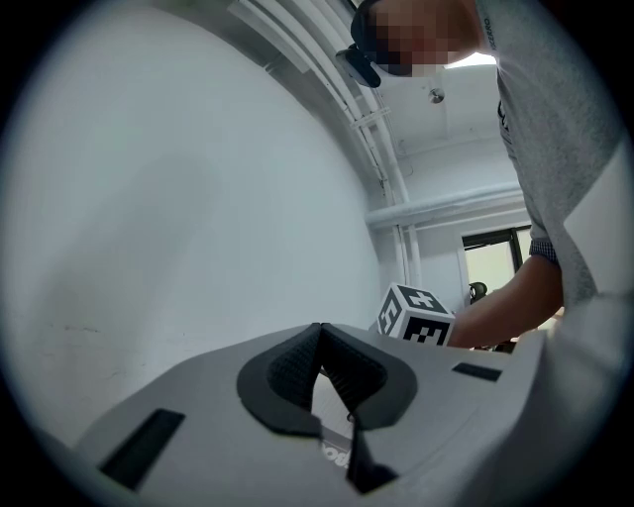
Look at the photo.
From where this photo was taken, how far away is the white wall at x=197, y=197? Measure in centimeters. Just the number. 36.7
